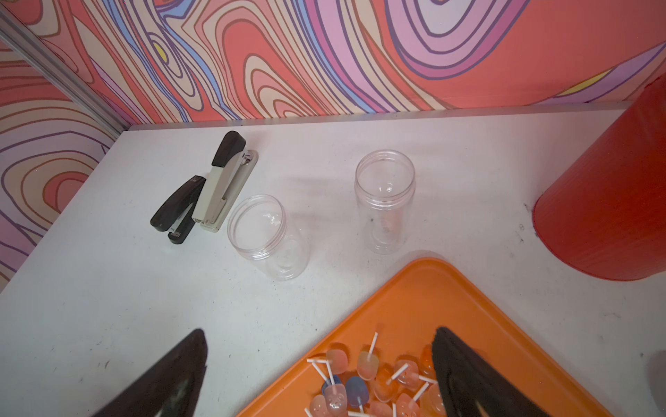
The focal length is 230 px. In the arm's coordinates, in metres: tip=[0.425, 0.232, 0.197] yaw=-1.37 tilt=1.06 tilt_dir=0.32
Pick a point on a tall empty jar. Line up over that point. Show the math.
Tall empty jar: pixel (385, 202)
Where the gripper would land: (357, 362)
Gap right in the picture ≈ 0.041 m
Gap up in the picture ≈ 0.112 m
Picture right, in the arm's axes = (cos(yaw), sin(yaw)) = (cos(-1.37), sin(-1.37)) = (0.199, -0.980)
Picture up, in the arm's axes = (-sin(yaw), cos(yaw)) = (0.980, 0.199)
Move = gap right * picture right + gap up * picture up = 0.041 * (0.199, -0.980) + 0.112 * (0.980, 0.199) = (0.118, -0.018) m
New position = tip + move = (0.425, 0.232) + (0.118, -0.018) = (0.543, 0.214) m
Length of the move = sqrt(0.118^2 + (-0.018)^2) = 0.119 m
Lined up already (within 0.02 m)? 0.119 >= 0.02, so no
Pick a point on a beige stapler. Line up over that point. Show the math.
Beige stapler: pixel (222, 188)
Where the gripper would land: (357, 362)
Gap right in the picture ≈ -0.195 m
Gap up in the picture ≈ 0.217 m
Picture right, in the arm's axes = (cos(yaw), sin(yaw)) = (cos(-1.37), sin(-1.37)) = (0.199, -0.980)
Picture up, in the arm's axes = (-sin(yaw), cos(yaw)) = (0.980, 0.199)
Move = gap right * picture right + gap up * picture up = -0.195 * (0.199, -0.980) + 0.217 * (0.980, 0.199) = (0.174, 0.234) m
New position = tip + move = (0.425, 0.232) + (0.174, 0.234) = (0.599, 0.466) m
Length of the move = sqrt(0.174^2 + 0.234^2) = 0.292 m
Lined up already (within 0.02 m)? 0.292 >= 0.02, so no
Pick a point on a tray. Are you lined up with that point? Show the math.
Tray: pixel (415, 299)
Where the gripper would land: (357, 362)
Gap right in the picture ≈ 0.067 m
Gap up in the picture ≈ 0.056 m
Picture right, in the arm's axes = (cos(yaw), sin(yaw)) = (cos(-1.37), sin(-1.37)) = (0.199, -0.980)
Picture up, in the arm's axes = (-sin(yaw), cos(yaw)) = (0.980, 0.199)
Move = gap right * picture right + gap up * picture up = 0.067 * (0.199, -0.980) + 0.056 * (0.980, 0.199) = (0.068, -0.055) m
New position = tip + move = (0.425, 0.232) + (0.068, -0.055) = (0.493, 0.177) m
Length of the move = sqrt(0.068^2 + (-0.055)^2) = 0.087 m
Lined up (within 0.02 m)? 0.087 >= 0.02, so no
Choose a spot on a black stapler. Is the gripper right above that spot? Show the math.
Black stapler: pixel (176, 209)
Where the gripper would land: (357, 362)
Gap right in the picture ≈ -0.257 m
Gap up in the picture ≈ 0.181 m
Picture right, in the arm's axes = (cos(yaw), sin(yaw)) = (cos(-1.37), sin(-1.37)) = (0.199, -0.980)
Picture up, in the arm's axes = (-sin(yaw), cos(yaw)) = (0.980, 0.199)
Move = gap right * picture right + gap up * picture up = -0.257 * (0.199, -0.980) + 0.181 * (0.980, 0.199) = (0.126, 0.288) m
New position = tip + move = (0.425, 0.232) + (0.126, 0.288) = (0.551, 0.520) m
Length of the move = sqrt(0.126^2 + 0.288^2) = 0.314 m
Lined up (within 0.02 m)? 0.314 >= 0.02, so no
